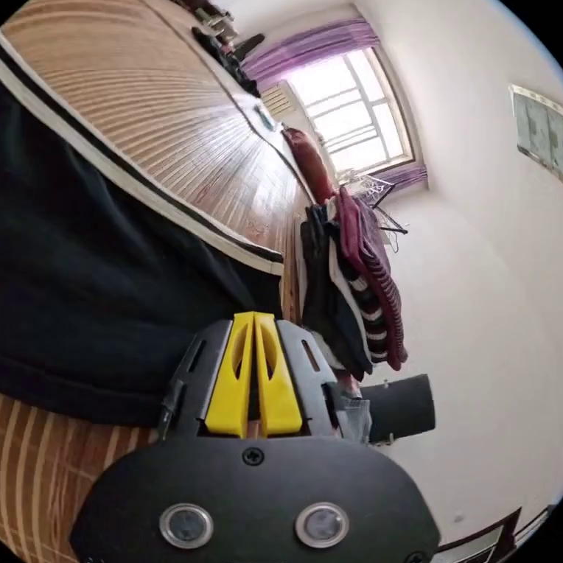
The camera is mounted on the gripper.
Question: Please report how much more distance separates the camera from the spot at (264,141) than from the spot at (189,163). Use cm. Just the number.
Answer: 38.3

Question: What's the range from the camera to the spot at (290,188)? Use cm. Just the number.
Answer: 60.6

Question: what depth is the spot at (399,129) at
Use cm. Just the number.
Answer: 330.8

Question: Report the depth value at the spot at (414,157). Use cm. Just the number.
Answer: 363.1

Question: Which of the two, the spot at (214,148) or the spot at (417,158), is further from the camera?
Answer: spot at (417,158)

